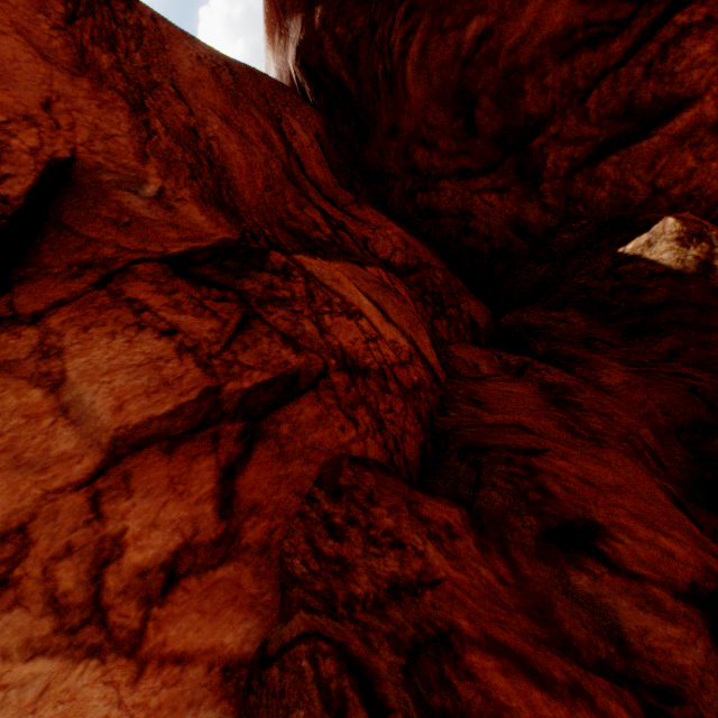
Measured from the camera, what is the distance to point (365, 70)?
9.29m

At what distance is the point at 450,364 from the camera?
247 inches

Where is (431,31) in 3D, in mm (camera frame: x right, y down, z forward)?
(1606, -7259, 7969)

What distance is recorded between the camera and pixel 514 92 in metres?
7.56

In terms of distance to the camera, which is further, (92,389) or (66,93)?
(66,93)

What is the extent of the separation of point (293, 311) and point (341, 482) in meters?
2.17

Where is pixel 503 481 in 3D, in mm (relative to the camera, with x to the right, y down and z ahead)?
(1282, 1092, 3191)

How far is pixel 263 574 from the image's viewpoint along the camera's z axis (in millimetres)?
2645

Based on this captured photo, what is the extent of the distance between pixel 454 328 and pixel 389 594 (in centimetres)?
622

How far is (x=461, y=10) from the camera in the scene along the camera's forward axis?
7.54 m

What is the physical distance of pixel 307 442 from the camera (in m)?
3.37

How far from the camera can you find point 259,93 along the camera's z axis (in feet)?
27.3

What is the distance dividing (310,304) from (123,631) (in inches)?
136

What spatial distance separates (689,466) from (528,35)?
8171mm

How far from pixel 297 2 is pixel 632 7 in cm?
816

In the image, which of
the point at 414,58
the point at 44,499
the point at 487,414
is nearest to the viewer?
the point at 44,499

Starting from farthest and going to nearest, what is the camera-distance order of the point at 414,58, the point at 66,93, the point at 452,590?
the point at 414,58 > the point at 66,93 > the point at 452,590

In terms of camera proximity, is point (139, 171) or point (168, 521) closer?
point (168, 521)

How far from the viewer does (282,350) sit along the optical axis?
389 cm

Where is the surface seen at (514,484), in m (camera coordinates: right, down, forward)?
(1.37, 1.10, 3.16)

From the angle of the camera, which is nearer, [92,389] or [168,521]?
[168,521]

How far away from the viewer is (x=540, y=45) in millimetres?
7039

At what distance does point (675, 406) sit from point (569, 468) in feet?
9.41
